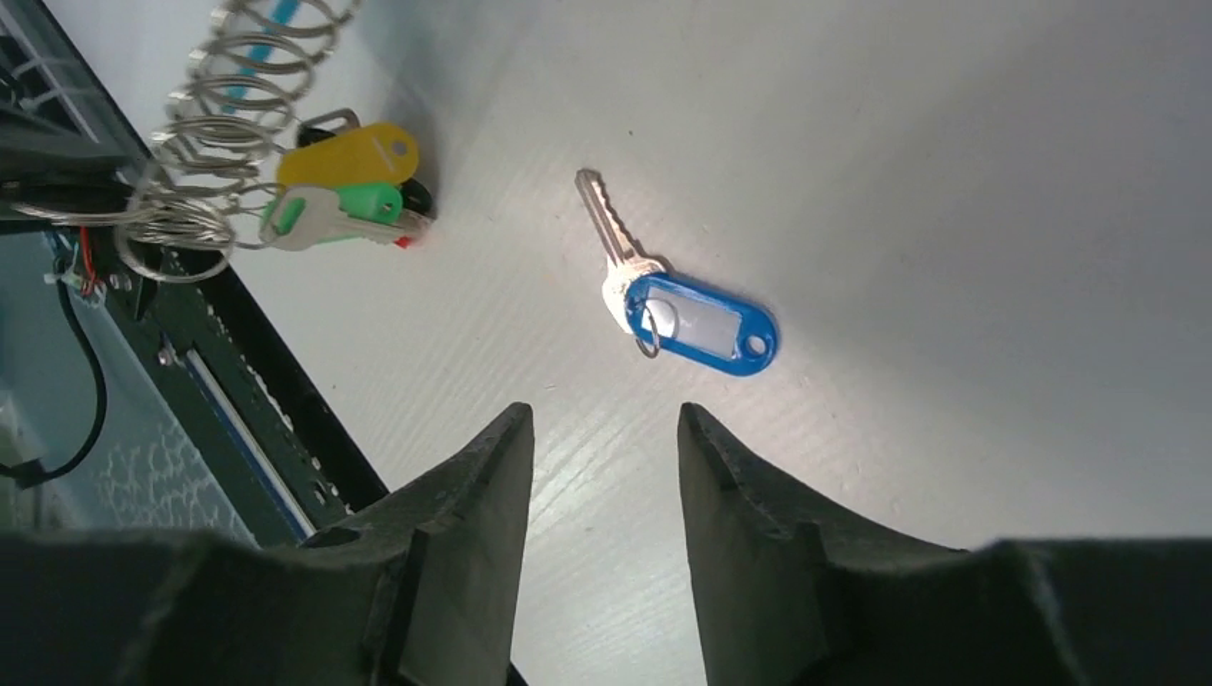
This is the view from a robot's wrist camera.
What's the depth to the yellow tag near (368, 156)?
20.8 cm
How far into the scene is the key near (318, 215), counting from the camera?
19.4 cm
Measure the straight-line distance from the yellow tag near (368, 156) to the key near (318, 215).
2.8 cm
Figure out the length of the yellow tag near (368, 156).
4.4 cm
